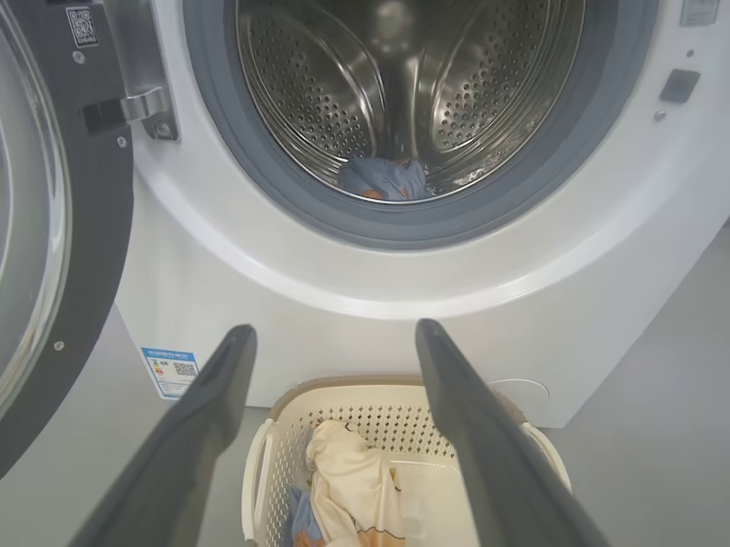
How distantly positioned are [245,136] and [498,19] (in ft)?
1.476

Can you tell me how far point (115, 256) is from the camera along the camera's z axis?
0.867 ft

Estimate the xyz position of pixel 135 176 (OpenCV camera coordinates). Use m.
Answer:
(-0.192, -0.081, 0.304)

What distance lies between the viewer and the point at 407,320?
396 millimetres

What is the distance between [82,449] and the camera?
44.9 centimetres

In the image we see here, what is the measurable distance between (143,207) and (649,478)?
27.24 inches

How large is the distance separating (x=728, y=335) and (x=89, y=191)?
106.3 centimetres

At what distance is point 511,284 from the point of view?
379 millimetres

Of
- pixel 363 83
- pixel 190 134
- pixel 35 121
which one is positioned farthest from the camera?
pixel 363 83

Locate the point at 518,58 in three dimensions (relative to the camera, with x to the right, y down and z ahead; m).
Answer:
(0.228, -0.320, 0.576)

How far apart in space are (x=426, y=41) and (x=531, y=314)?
426 millimetres

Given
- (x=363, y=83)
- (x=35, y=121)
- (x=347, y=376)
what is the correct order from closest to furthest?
(x=35, y=121) < (x=347, y=376) < (x=363, y=83)

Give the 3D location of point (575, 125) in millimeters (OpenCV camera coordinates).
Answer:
(162, -114, 300)

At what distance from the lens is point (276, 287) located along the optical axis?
0.373 m

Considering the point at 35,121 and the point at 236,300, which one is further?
the point at 236,300

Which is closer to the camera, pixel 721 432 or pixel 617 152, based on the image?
pixel 617 152

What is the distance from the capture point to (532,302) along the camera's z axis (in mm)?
380

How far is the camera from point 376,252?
36.9 cm

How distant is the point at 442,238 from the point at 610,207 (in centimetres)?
14.5

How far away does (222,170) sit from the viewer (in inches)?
12.54

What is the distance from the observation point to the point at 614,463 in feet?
1.673

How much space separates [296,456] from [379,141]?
50.4cm

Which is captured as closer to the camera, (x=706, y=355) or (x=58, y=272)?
(x=58, y=272)
